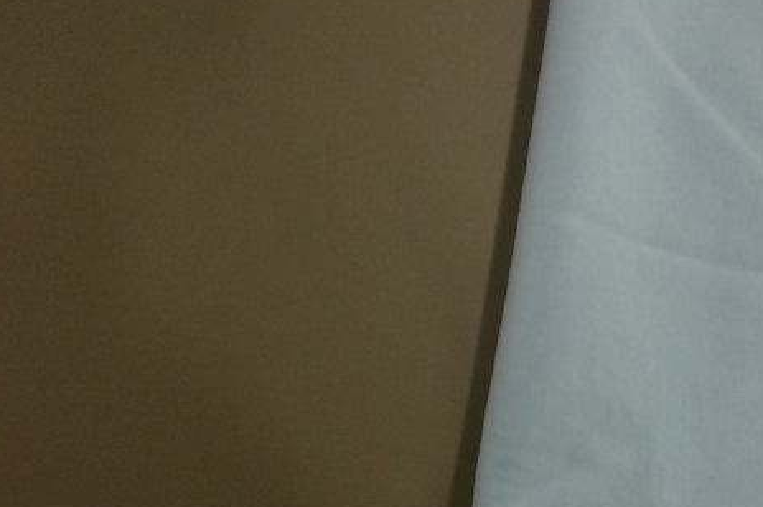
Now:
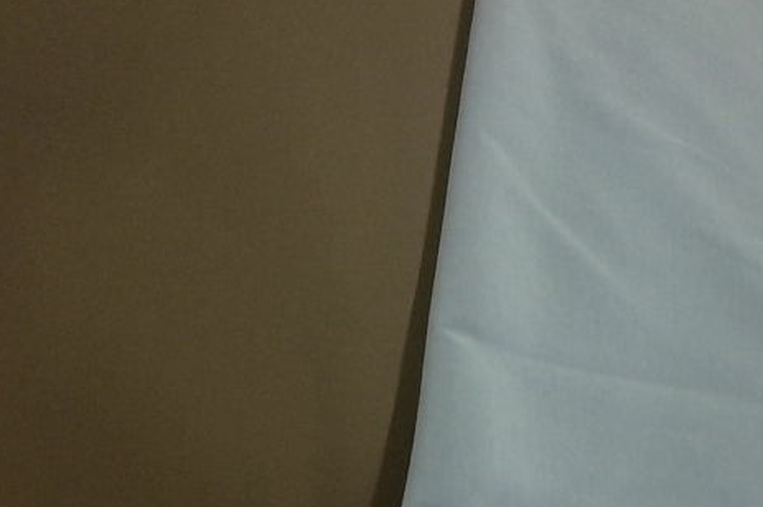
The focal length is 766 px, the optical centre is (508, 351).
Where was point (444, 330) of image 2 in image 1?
[540, 207]
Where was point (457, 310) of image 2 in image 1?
[557, 182]
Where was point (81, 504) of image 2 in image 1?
[108, 407]
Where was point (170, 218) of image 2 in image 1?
[206, 57]
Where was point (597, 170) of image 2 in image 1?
[730, 10]
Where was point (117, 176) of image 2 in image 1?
[140, 3]
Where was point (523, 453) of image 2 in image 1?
[635, 360]
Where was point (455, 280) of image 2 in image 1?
[555, 145]
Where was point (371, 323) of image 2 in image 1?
[453, 196]
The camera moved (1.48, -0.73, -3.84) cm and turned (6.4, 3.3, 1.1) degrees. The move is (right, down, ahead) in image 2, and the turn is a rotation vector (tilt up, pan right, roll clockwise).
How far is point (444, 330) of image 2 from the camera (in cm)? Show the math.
Same point in image 1: (540, 207)
Lens distortion: small
With the camera's turn undone = (540, 207) rotated by (-6.4, -3.3, -1.1) degrees = (494, 294)
Disparity in x = 494 - 444 = 50 px
Pixels from centre = 494 - 508 = -14 px
Depth = (focal length * move right - pixels from centre * move ahead) / disparity = (766 * 1.48 - (-14) * (-3.84)) / 50 = (1133.68 - 53.76) / 50 = 1079.92 / 50 = 21.6 cm
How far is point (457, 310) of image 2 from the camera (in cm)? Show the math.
Same point in image 1: (557, 182)
Lens distortion: small
With the camera's turn undone = (557, 182) rotated by (-6.4, -3.3, -1.1) degrees = (510, 270)
Disparity in x = 510 - 457 = 53 px
Pixels from centre = 510 - 508 = 2 px
Depth = (focal length * move right - pixels from centre * move ahead) / disparity = (766 * 1.48 - 2 * (-3.84)) / 53 = (1133.68 - (-7.68)) / 53 = 1141.36 / 53 = 21.5 cm
